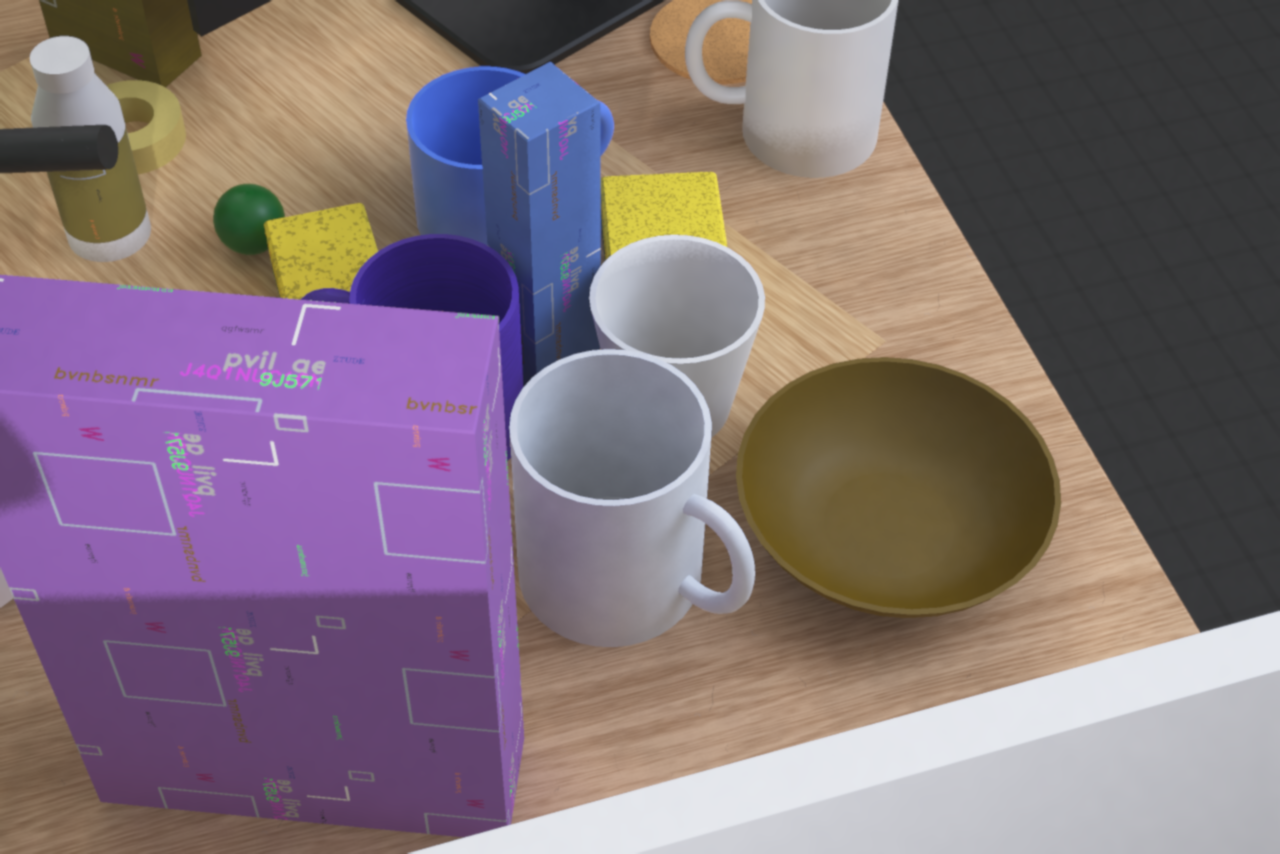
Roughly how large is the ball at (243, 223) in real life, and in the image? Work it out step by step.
Real size ≈ 3.9 cm
Endpoints: (230, 249), (262, 186)
Size in the image = √((262 − 230)² + (249 − 186)²) = 71 px
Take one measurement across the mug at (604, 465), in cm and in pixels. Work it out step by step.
Real size ≈ 14.2 cm
Endpoints: (571, 356), (656, 636)
Size in the image = √((656 − 571)² + (636 − 356)²) = 293 px
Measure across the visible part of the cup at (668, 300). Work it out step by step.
Real size ≈ 9.0 cm
Endpoints: (612, 255), (745, 362)
Size in the image = √((745 − 612)² + (362 − 255)²) = 171 px
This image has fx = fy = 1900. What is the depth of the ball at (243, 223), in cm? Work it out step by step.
Distance from the camera = focal length × real size / size in the image = 1900 × 3.9 / 71 = 104.4 cm
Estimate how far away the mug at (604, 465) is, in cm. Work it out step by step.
Distance from the camera = focal length × real size / size in the image = 1900 × 14.2 / 293 = 92.1 cm
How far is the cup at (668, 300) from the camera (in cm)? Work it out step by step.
Distance from the camera = focal length × real size / size in the image = 1900 × 9.0 / 171 = 100.0 cm
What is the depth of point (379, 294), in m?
0.95
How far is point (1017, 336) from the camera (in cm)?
104.1
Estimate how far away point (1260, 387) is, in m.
2.13
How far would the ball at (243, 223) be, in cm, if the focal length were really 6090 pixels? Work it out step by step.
Distance from the camera = focal length × real size / size in the image = 6090 × 3.9 / 71 = 334.5 cm
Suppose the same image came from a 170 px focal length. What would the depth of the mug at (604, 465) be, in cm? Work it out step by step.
Distance from the camera = focal length × real size / size in the image = 170 × 14.2 / 293 = 8.2 cm
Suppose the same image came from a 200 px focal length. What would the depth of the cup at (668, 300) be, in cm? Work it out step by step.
Distance from the camera = focal length × real size / size in the image = 200 × 9.0 / 171 = 10.5 cm
